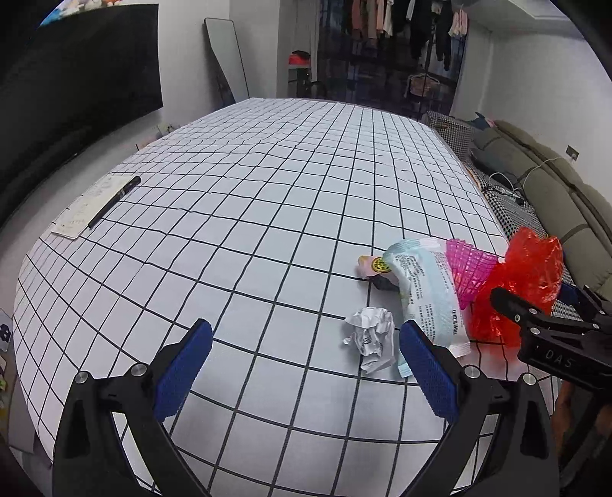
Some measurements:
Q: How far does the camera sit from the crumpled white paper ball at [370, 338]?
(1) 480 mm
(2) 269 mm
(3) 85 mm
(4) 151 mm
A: 4
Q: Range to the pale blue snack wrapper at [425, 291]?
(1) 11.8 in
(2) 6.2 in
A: 2
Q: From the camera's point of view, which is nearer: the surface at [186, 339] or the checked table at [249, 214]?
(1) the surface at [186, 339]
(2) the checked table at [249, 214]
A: 1
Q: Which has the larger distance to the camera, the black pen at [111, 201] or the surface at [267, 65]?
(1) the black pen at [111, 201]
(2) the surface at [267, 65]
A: 2
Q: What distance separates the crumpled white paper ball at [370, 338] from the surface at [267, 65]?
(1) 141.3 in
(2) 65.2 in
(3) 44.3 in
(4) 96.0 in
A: 4
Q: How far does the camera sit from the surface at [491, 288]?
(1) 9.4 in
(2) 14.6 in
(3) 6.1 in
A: 3
